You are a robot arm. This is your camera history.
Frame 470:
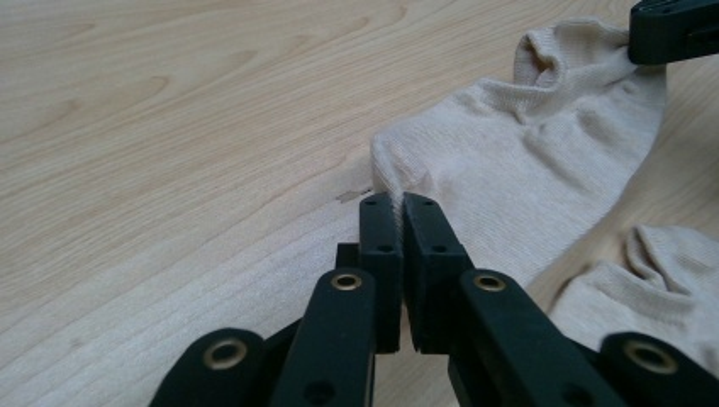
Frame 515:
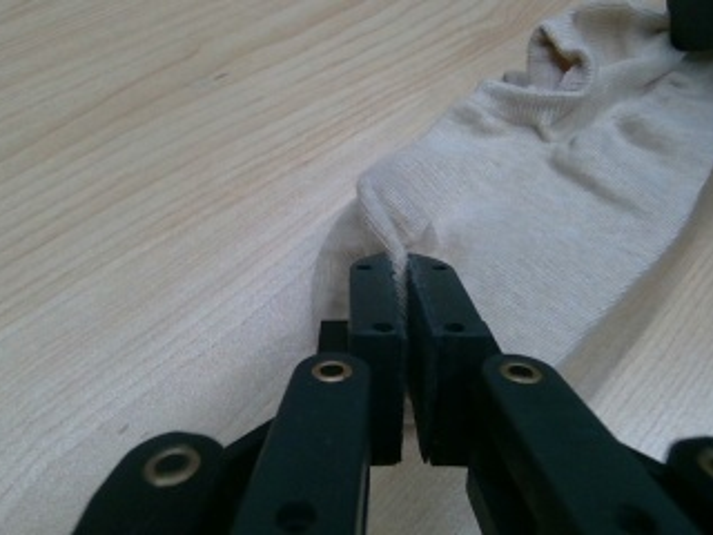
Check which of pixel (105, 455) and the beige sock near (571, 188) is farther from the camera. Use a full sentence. As for pixel (105, 455) and the beige sock near (571, 188), the farther away is the beige sock near (571, 188).
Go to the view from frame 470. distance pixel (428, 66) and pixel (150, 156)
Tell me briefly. Straight-line distance, pixel (428, 66) to pixel (150, 156): 16.2 cm.
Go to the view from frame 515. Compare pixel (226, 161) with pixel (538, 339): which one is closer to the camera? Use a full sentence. Of pixel (226, 161) and pixel (538, 339), the camera is closer to pixel (538, 339).
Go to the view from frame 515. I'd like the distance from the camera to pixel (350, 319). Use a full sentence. In camera coordinates, pixel (350, 319) has a depth of 8.3 cm.
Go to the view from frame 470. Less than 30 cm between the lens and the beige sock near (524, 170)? yes
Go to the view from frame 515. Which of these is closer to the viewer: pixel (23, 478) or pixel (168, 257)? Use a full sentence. Pixel (23, 478) and pixel (168, 257) differ in depth, and the closer of them is pixel (23, 478).
